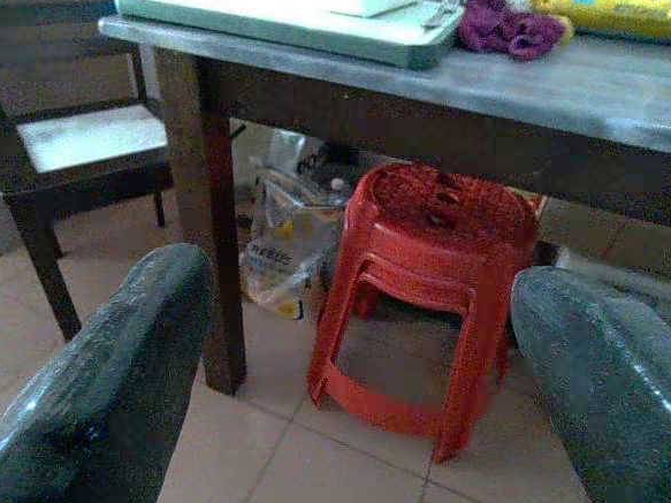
(1) What's the depth to the spot at (601, 341)? No need to be exact. Reply in plain English.
Solution: Along the camera's viewing axis, the spot at (601, 341) is 3 inches out.
(2) Give a pixel on the dark table leg, and its distance along the optical axis in inches. If it isn't there, say skip.
Solution: (205, 226), 27 inches
(3) Out of the spot at (300, 15) and the spot at (2, 253), which is closer in? Reply in plain English.
Solution: Between the spot at (300, 15) and the spot at (2, 253), the one that comes first in depth is the spot at (300, 15).
(4) At which pixel can you see a plastic bag, and how far away, in inches? If it isn't there, say skip.
Solution: (279, 260), 42 inches
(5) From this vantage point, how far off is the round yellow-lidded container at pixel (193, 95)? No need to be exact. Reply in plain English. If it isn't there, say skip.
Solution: skip
